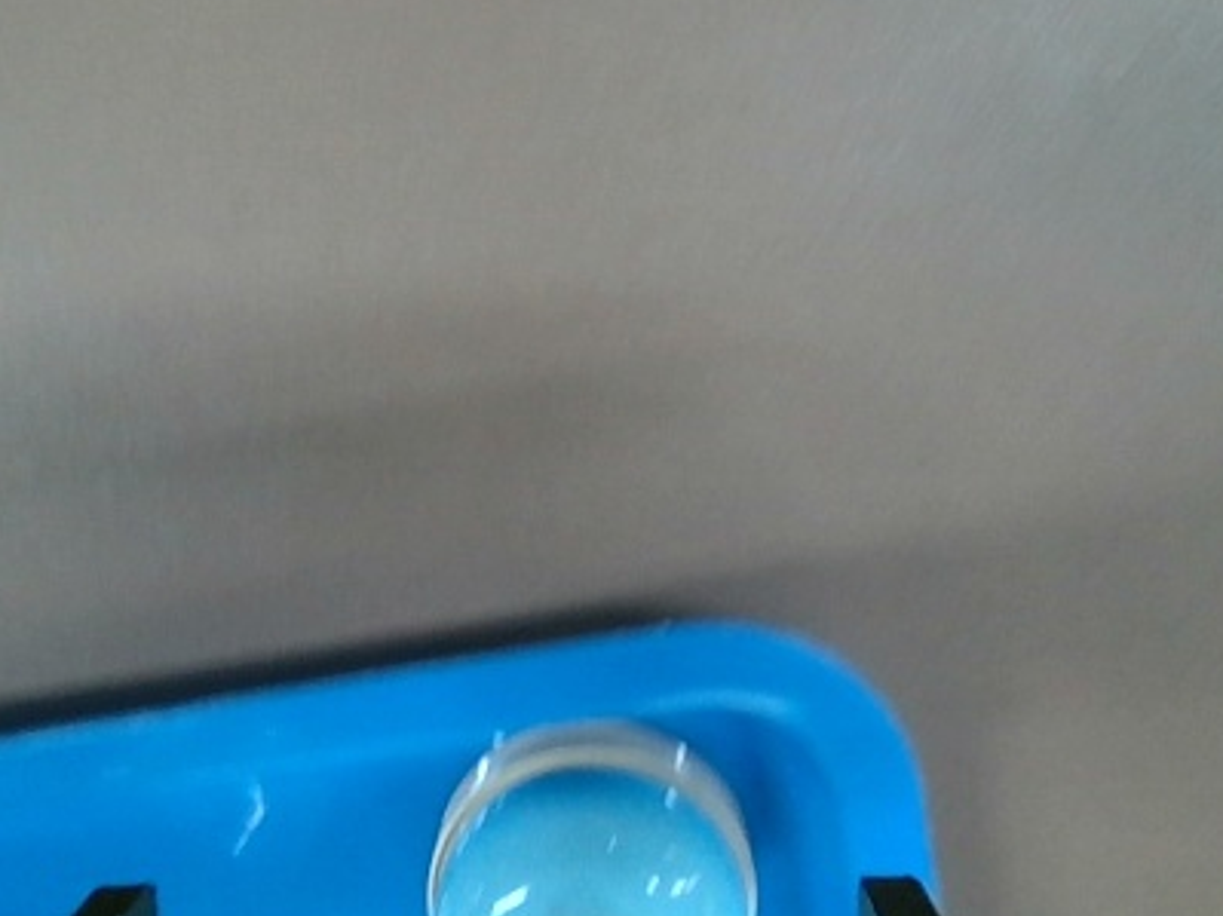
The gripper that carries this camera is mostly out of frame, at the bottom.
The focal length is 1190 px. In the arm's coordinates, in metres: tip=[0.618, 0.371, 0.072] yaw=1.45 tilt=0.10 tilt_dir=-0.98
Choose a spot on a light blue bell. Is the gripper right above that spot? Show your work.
Light blue bell: pixel (590, 908)
Going straight down, the gripper lands at: (549, 729)
Offset right in the picture ≈ 0.010 m
Offset up in the picture ≈ -0.022 m
Picture right, in the arm's axes = (cos(yaw), sin(yaw)) = (cos(1.45), sin(1.45)) = (0.121, 0.993)
Picture up, in the arm's axes = (-sin(yaw), cos(yaw)) = (-0.993, 0.121)
Move = offset right · picture right + offset up · picture up = 0.010 · (0.121, 0.993) + (-0.022) · (-0.993, 0.121) = (0.023, 0.007) m
Goal = tip + move = (0.618, 0.371) + (0.023, 0.007) = (0.641, 0.378) m
Distance to move = √(0.023² + 0.007²) = 0.024 m
Lined up (within 0.02 m)? 0.024 ≥ 0.02, so no
